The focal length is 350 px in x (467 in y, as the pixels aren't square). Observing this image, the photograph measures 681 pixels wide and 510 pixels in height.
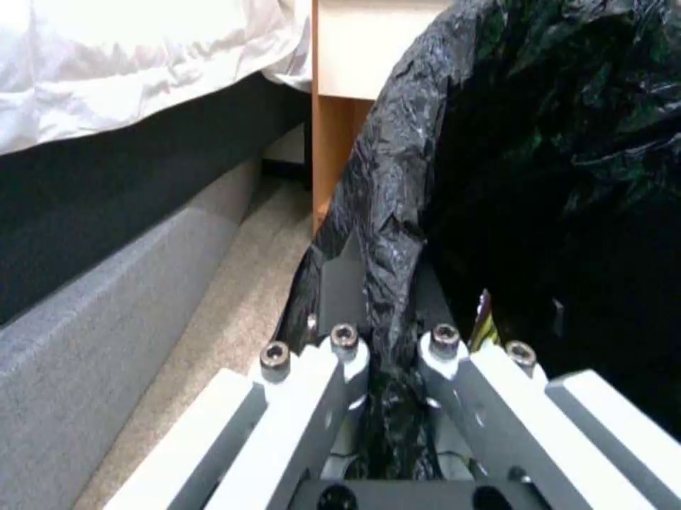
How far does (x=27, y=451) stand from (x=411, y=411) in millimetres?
425

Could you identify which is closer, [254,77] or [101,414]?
[101,414]

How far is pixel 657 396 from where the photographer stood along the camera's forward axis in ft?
0.64

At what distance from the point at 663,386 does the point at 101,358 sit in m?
0.53

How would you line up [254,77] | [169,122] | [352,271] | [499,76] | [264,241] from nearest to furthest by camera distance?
[352,271] → [499,76] → [169,122] → [254,77] → [264,241]

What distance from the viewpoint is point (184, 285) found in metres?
0.61

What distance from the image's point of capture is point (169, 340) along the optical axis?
1.883 feet

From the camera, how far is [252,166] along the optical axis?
1.03 m

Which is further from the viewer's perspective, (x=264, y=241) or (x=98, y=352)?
(x=264, y=241)

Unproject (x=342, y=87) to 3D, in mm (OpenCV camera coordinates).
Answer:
(4, -268, 741)

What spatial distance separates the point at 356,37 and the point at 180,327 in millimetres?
537

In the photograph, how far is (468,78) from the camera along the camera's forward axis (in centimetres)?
13.0

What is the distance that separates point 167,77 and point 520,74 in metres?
0.41

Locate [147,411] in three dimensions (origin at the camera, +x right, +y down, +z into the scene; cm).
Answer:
(-28.1, 17.3, 50.0)

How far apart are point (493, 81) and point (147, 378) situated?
1.819ft

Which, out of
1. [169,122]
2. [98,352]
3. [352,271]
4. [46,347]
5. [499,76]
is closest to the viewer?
[352,271]

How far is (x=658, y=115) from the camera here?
160 mm

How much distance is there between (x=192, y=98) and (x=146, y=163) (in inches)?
3.59

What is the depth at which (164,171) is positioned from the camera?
49.7 centimetres

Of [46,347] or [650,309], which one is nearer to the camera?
[650,309]

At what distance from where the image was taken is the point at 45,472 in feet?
1.17

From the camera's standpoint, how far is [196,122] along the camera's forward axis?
53.6 cm

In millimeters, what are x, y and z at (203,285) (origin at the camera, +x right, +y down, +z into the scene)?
(-277, 48, 698)
